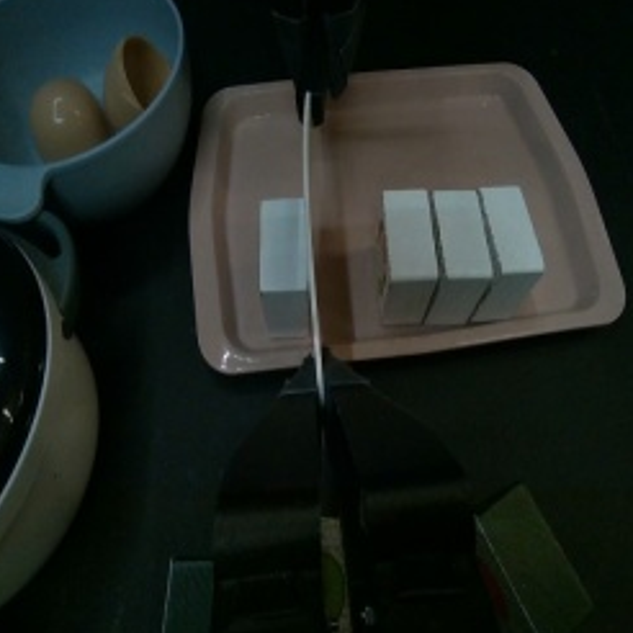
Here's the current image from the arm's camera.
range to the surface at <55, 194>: 17 centimetres
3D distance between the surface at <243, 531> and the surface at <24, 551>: 11 centimetres
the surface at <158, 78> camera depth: 21 centimetres
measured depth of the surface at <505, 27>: 27 centimetres
